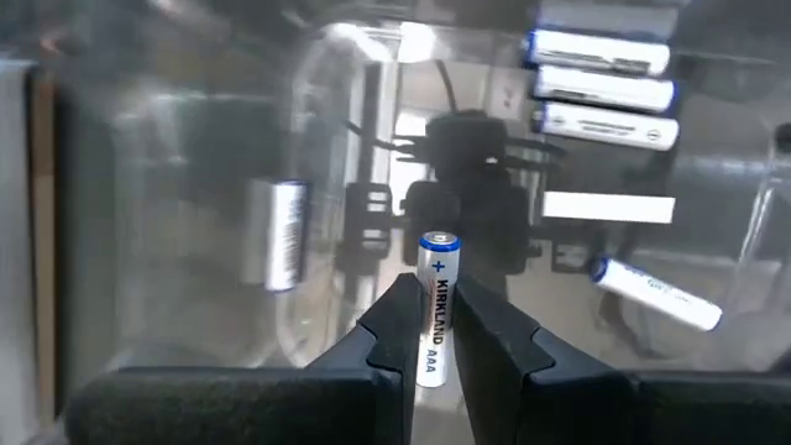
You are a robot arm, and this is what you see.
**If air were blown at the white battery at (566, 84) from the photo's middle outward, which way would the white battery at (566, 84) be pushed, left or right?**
Right

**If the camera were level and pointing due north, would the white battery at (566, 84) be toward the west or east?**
East

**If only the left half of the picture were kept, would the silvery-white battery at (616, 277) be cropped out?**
Yes

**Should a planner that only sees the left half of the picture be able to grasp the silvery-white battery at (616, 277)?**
No

